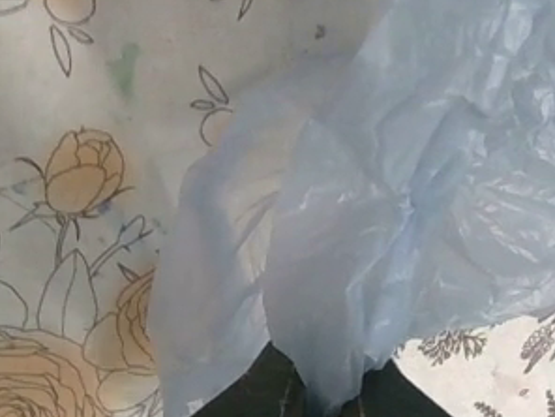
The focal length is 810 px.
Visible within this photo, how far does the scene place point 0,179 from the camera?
0.168m

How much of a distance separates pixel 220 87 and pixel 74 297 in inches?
2.21

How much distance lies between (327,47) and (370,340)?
3.89 inches

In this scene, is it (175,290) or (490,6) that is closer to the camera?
(490,6)

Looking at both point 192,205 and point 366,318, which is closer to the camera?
point 366,318

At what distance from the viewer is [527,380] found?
0.791ft

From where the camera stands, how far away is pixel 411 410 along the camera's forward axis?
9.4 centimetres

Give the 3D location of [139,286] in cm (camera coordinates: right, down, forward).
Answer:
(-3.1, 1.8, 18.5)

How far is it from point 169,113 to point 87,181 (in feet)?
0.075

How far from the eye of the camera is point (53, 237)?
175 mm

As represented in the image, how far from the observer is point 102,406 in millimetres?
188

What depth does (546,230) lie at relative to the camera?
0.129 m

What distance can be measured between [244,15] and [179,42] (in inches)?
0.63

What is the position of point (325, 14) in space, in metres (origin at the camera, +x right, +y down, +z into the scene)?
(0.011, -0.045, 0.188)

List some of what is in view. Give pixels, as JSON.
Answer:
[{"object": "film", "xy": [480, 115]}]

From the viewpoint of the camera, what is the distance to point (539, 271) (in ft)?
0.425

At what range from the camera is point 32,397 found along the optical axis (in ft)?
0.594
